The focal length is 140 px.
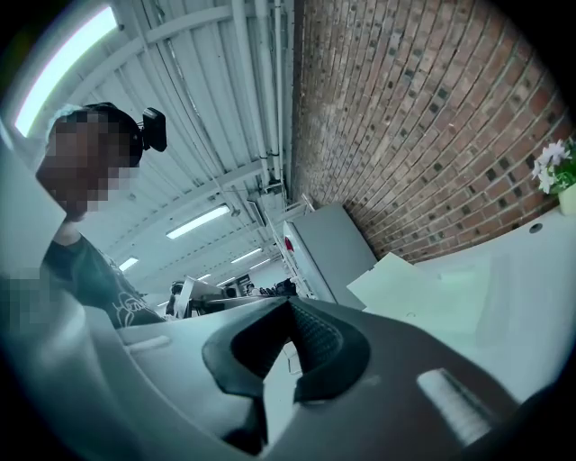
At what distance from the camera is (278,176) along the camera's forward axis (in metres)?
2.076

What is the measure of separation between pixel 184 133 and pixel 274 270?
3803 millimetres

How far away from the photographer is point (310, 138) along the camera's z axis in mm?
1250

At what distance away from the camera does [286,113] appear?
1276 mm

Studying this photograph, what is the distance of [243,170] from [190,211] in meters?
1.327

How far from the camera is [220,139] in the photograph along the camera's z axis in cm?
149.2

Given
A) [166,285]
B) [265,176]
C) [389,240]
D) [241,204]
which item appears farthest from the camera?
[166,285]

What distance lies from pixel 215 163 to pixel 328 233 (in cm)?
186.6

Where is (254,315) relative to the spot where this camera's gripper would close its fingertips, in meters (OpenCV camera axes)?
(-0.015, 0.002, -0.030)

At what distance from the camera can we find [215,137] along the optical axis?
1441 mm

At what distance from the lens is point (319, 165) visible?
4.446ft

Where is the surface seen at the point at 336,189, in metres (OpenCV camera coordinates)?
(0.467, -0.393, 1.286)

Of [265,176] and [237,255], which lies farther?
[237,255]

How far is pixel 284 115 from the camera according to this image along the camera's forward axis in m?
1.295

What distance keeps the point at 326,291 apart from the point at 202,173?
88.44 inches

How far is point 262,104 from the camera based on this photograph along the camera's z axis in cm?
114.5

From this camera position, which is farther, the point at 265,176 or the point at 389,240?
the point at 265,176

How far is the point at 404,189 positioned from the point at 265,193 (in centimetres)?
222.0

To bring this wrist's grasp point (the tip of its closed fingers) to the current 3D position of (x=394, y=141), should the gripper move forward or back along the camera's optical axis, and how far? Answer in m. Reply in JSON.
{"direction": "forward", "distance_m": 0.444}

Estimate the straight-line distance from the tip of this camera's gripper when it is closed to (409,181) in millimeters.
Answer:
882

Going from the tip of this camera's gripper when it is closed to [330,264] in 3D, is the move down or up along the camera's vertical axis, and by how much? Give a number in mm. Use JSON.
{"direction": "down", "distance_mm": 222}

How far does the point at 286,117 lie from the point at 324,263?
162.5 centimetres

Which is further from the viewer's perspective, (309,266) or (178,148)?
(178,148)

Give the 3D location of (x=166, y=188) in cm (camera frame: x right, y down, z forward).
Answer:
(-188.5, -62.2, 163.2)

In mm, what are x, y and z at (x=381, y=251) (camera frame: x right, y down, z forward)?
(794, 197, 1038)

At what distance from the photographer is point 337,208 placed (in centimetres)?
120.3

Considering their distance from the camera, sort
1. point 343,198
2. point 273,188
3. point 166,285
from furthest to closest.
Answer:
point 166,285, point 273,188, point 343,198
